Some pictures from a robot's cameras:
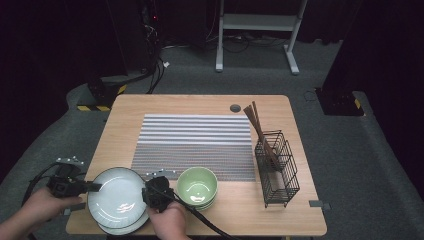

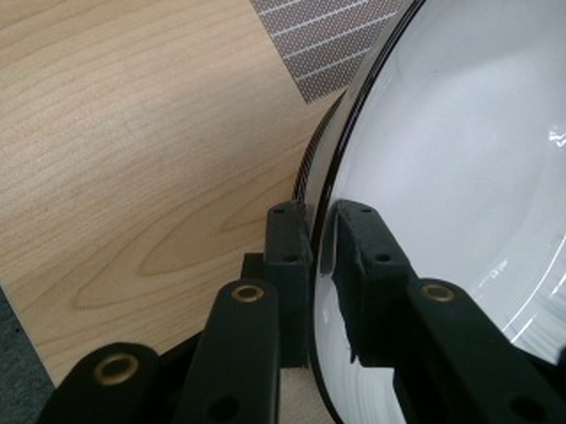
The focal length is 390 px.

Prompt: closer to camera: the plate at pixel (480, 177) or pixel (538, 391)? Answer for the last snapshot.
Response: pixel (538, 391)

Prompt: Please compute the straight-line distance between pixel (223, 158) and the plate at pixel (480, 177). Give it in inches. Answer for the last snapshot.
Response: 4.7 inches

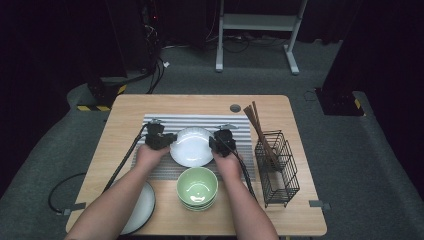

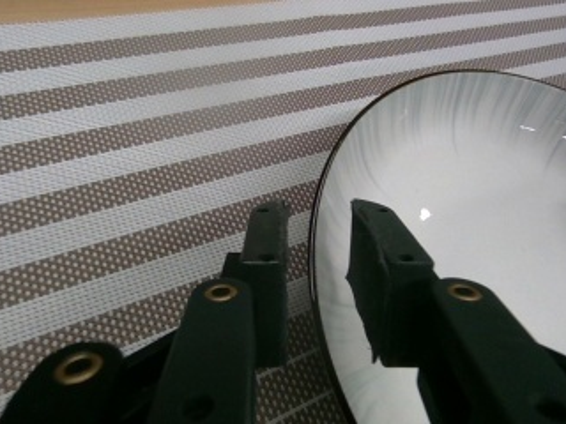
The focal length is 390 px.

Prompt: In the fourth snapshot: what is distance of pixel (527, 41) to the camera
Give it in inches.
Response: 14.9 inches

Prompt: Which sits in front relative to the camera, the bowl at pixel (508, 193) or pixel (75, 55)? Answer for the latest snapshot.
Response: pixel (75, 55)

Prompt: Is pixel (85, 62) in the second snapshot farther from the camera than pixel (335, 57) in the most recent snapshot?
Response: no

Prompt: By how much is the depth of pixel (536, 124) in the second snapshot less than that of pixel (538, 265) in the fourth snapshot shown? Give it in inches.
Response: 2.4 inches

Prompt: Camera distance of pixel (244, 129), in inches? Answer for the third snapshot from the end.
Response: 7.8 inches

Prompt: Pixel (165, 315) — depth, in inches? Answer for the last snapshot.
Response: 5.7 inches

